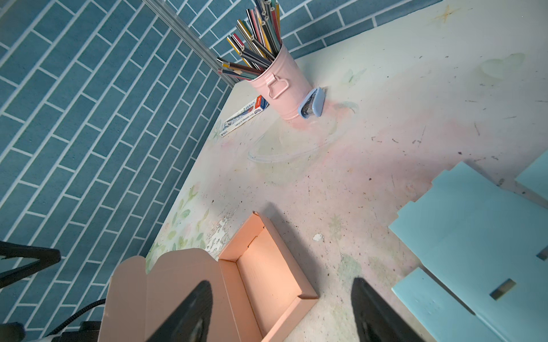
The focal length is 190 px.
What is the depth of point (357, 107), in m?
0.334
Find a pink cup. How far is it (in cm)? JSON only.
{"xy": [282, 84], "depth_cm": 36.9}
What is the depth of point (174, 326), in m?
0.066
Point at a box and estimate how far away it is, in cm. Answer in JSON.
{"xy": [265, 296], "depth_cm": 29.4}
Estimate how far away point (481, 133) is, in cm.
21.1
